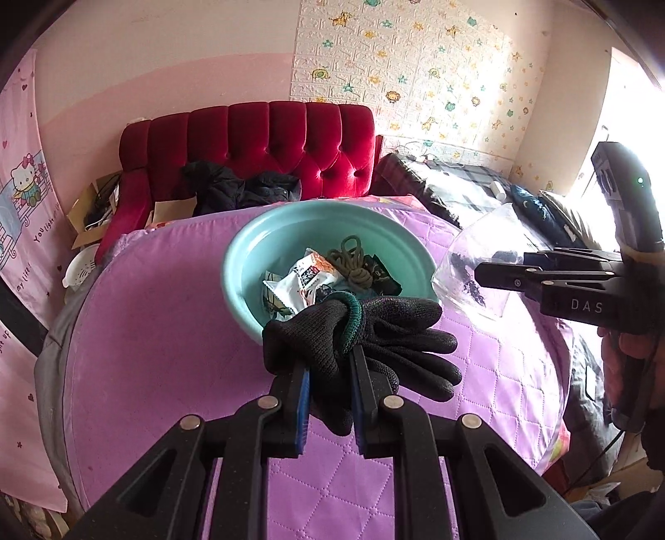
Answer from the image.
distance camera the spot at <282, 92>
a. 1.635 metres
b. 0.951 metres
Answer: b. 0.951 metres
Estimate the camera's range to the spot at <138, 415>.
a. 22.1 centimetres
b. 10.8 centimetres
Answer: a. 22.1 centimetres
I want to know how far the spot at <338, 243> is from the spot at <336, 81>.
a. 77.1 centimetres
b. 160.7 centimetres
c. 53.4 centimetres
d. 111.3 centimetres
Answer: d. 111.3 centimetres
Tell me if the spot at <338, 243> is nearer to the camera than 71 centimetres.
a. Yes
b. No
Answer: a. Yes
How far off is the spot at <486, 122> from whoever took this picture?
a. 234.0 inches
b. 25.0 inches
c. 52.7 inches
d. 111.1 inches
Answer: c. 52.7 inches
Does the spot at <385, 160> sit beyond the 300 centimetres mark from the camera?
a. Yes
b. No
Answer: b. No
